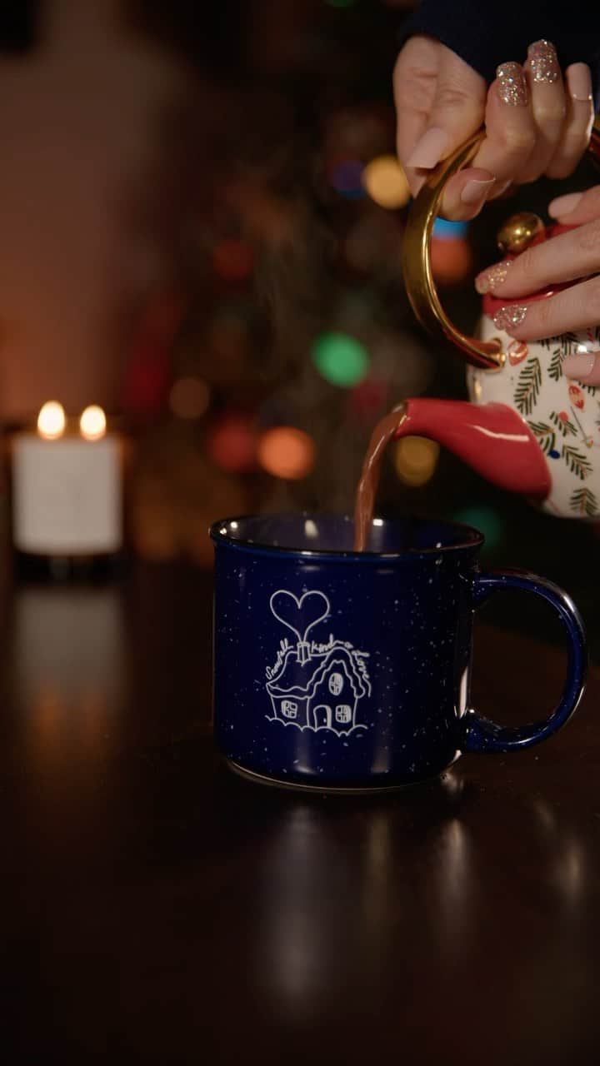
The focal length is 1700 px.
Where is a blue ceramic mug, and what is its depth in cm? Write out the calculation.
Position in the image: (357, 651)
Edge pixels: (217, 635), (582, 670)
Size in pixels = sqrt((582 - 217)^2 + (670 - 635)^2) = 367 px
True size: about 12.1 cm
Distance from the camera = focal length * true size / size in pixels = 1700 * 12.1 / 367 = 56.0 cm
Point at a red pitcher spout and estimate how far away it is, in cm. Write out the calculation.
Position in the image: (482, 440)
Edge pixels: (406, 400), (549, 475)
Size in pixels = sqrt((549 - 406)^2 + (475 - 400)^2) = 161 px
True size: about 5.9 cm
Distance from the camera = focal length * true size / size in pixels = 1700 * 5.9 / 161 = 62.3 cm
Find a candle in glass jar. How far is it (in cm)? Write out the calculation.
Position in the image: (67, 486)
Edge pixels: (60, 404), (67, 555)
Size in pixels = sqrt((67 - 60)^2 + (555 - 404)^2) = 151 px
True size: about 8.4 cm
Distance from the camera = focal length * true size / size in pixels = 1700 * 8.4 / 151 = 94.6 cm
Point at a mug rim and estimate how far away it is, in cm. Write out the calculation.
Position in the image: (327, 553)
Edge pixels: (211, 536), (483, 540)
Size in pixels = sqrt((483 - 211)^2 + (540 - 536)^2) = 272 px
True size: about 9.2 cm
Distance from the camera = focal length * true size / size in pixels = 1700 * 9.2 / 272 = 57.5 cm
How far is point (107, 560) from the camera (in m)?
0.945
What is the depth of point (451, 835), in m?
0.535
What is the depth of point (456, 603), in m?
0.572
